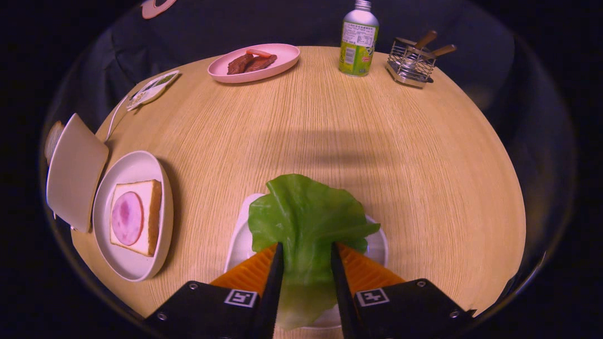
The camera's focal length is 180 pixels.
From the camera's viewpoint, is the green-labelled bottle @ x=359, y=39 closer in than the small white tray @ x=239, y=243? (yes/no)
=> no
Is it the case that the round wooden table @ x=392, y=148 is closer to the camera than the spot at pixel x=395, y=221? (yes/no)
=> no
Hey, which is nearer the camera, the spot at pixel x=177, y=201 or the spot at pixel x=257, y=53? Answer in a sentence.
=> The spot at pixel x=177, y=201 is closer to the camera.
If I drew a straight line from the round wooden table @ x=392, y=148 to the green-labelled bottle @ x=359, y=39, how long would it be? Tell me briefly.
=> About 20.7 cm, straight-line.
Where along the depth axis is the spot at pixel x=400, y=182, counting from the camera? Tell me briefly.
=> Looks like 18.5 cm.
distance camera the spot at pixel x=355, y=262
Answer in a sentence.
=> That's 10.6 cm.
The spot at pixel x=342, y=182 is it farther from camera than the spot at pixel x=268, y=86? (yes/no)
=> no
